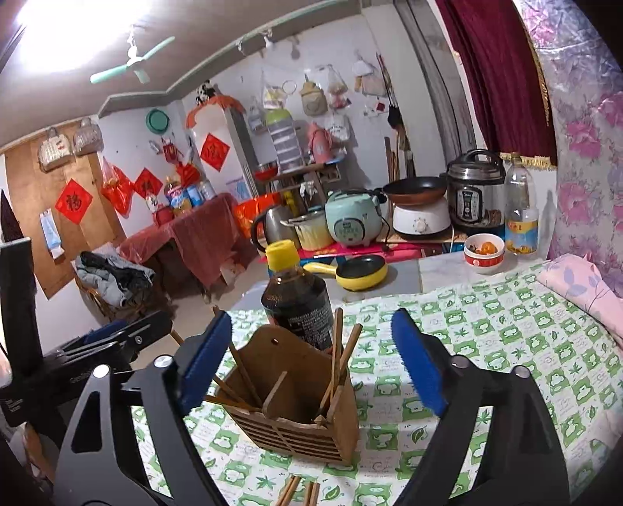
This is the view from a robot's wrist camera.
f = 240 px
[INFO] the point at (437,75) depth: 148 cm
[INFO] the point at (142,163) ↔ the point at (264,82) distance: 164 cm
[INFO] range to the point at (237,77): 212 cm
[INFO] lens-to-point at (333,302) distance: 63 cm
[INFO] camera range to the point at (264,82): 210 cm
[INFO] depth reading for the point at (364,218): 86 cm
[INFO] Euclidean the point at (364,218)–the point at (437,75): 180 cm
[INFO] the point at (142,163) range from camera: 211 cm
